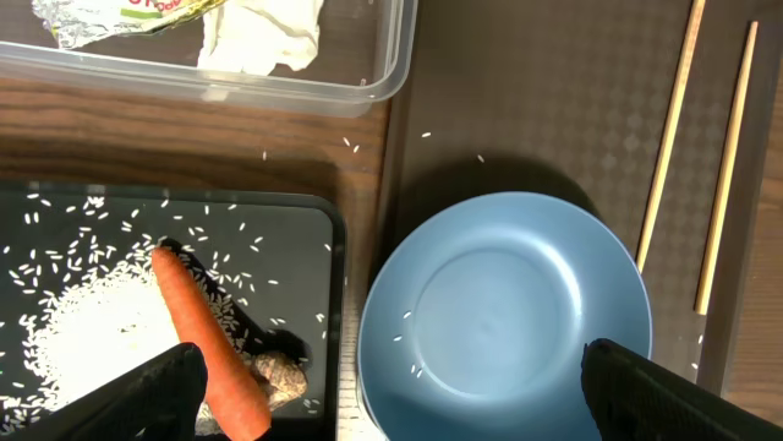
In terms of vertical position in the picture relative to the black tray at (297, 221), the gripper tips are further down.
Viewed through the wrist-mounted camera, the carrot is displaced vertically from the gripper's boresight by 13.4 centimetres down.
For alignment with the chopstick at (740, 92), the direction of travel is right.
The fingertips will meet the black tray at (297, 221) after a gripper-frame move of 6.9 centimetres to the left, 5.3 centimetres down and 18.5 centimetres forward.
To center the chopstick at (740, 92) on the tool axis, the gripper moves 28.5 centimetres to the right and 2.5 centimetres up.
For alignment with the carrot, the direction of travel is left.
